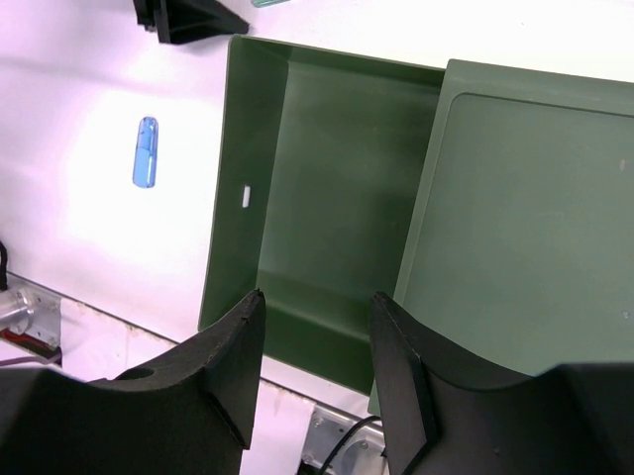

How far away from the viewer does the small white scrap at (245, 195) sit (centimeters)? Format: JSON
{"estimate_cm": 25.9}
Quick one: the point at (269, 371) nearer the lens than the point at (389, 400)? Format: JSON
{"estimate": false}
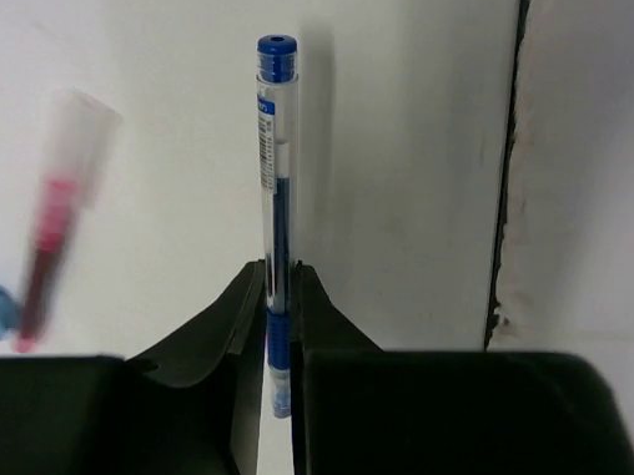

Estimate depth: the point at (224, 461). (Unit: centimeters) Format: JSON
{"estimate_cm": 6.3}
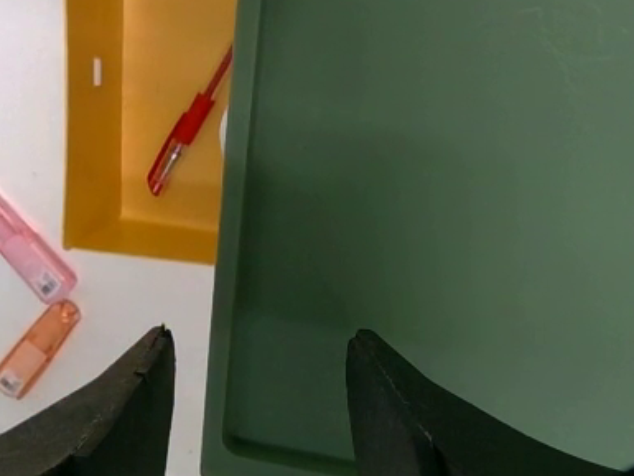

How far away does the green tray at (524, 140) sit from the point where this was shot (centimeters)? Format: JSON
{"estimate_cm": 14.5}
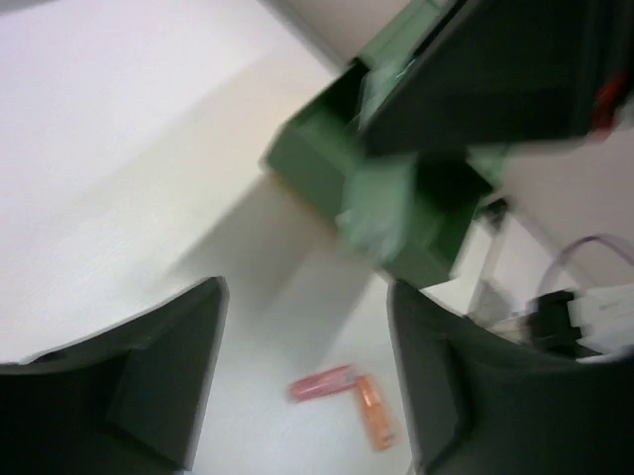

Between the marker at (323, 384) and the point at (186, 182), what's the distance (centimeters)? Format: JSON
{"estimate_cm": 28.4}
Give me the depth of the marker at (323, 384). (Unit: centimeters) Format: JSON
{"estimate_cm": 43.7}
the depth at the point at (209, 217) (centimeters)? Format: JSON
{"estimate_cm": 45.7}
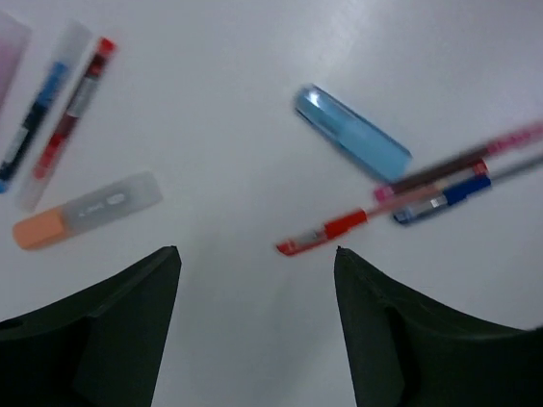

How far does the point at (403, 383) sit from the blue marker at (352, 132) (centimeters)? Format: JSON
{"estimate_cm": 18.9}
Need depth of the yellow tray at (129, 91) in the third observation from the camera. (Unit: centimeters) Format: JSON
{"estimate_cm": 36.7}
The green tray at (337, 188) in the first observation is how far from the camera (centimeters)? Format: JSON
{"estimate_cm": 27.2}
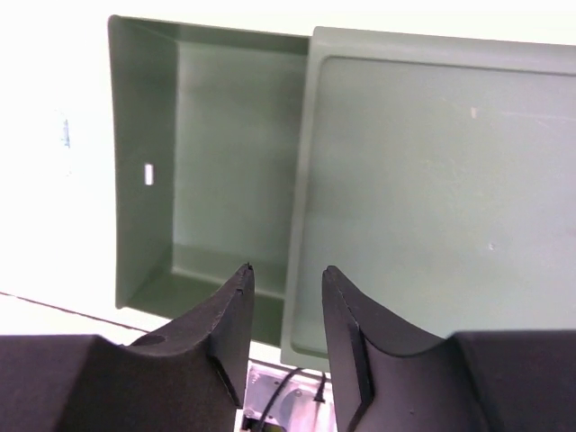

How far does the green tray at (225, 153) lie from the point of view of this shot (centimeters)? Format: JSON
{"estimate_cm": 26.3}
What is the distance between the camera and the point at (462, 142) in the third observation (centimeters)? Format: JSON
{"estimate_cm": 14.6}
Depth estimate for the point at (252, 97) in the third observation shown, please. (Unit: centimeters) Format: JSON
{"estimate_cm": 14.5}
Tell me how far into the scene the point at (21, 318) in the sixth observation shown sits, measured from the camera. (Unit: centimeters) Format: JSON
{"estimate_cm": 53.4}
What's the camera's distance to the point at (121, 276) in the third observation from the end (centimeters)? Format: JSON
{"estimate_cm": 38.8}
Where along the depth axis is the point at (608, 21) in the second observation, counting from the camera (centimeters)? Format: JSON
{"estimate_cm": 10.9}
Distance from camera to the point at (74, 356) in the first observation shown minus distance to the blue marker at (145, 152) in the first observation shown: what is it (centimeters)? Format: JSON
{"estimate_cm": 12.9}
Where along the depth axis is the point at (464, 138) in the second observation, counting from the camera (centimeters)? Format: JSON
{"estimate_cm": 13.5}
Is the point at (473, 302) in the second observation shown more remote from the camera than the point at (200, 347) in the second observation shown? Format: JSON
{"estimate": true}
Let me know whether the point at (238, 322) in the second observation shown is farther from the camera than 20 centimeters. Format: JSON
{"estimate": false}
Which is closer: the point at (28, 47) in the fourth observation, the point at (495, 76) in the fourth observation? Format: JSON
{"estimate": "point at (495, 76) in the fourth observation"}
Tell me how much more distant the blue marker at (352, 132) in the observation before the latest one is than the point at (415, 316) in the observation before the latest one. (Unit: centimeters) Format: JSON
{"estimate_cm": 16.3}
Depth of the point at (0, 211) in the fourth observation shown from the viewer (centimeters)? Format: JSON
{"estimate_cm": 36.0}
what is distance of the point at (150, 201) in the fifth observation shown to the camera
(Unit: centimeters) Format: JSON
{"estimate_cm": 27.5}
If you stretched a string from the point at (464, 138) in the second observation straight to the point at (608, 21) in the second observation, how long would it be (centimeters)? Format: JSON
{"estimate_cm": 4.2}
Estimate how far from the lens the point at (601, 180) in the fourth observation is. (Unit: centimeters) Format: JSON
{"estimate_cm": 66.3}
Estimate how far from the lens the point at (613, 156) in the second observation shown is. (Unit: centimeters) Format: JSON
{"estimate_cm": 12.7}
